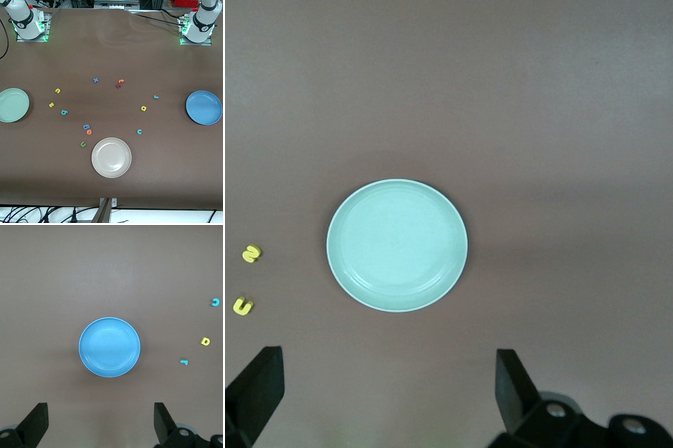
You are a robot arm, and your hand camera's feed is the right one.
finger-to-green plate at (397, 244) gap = 14.5 in
